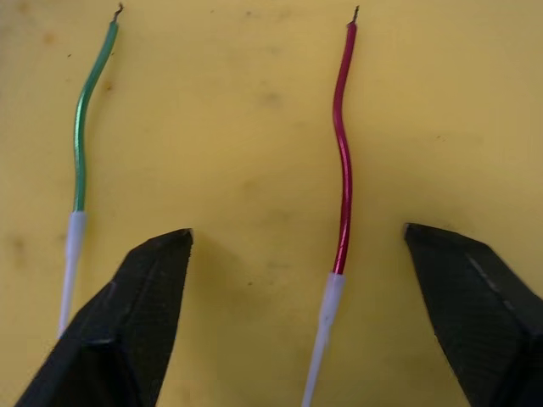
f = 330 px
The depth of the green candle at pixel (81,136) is 11.6 centimeters.
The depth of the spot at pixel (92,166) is 11.5 centimeters.
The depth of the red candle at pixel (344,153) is 10.6 centimeters.
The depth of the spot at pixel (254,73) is 11.5 centimeters.
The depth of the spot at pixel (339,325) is 9.7 centimeters.
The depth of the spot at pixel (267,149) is 10.9 centimeters.
